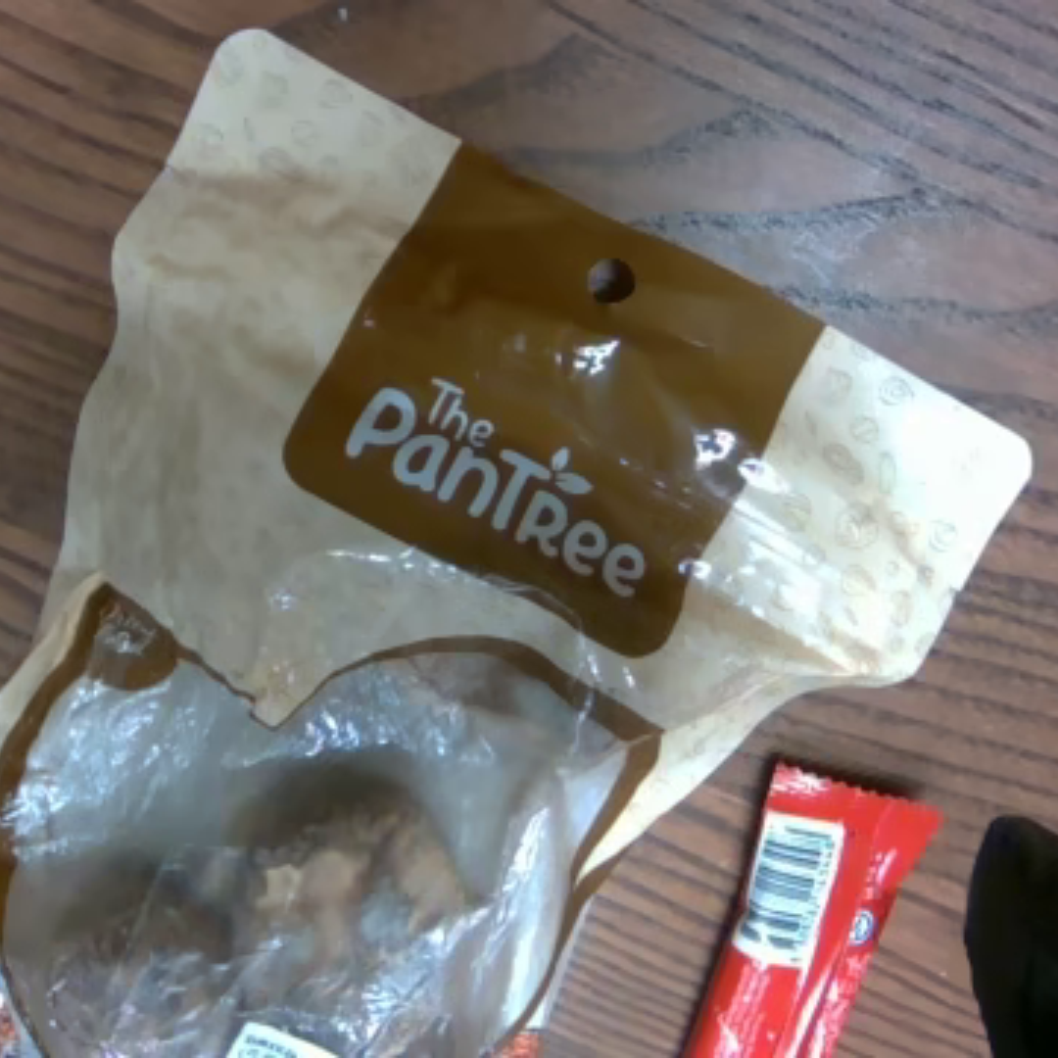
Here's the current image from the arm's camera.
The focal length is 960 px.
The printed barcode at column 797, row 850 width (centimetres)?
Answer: Just about 1.5 centimetres.
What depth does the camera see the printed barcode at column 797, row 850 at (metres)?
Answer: The printed barcode at column 797, row 850 sits about 0.189 metres away.
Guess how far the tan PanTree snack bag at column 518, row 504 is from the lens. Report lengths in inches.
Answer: Looks like 6.1 inches.
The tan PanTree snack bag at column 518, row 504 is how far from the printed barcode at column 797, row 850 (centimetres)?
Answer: Around 9.6 centimetres.
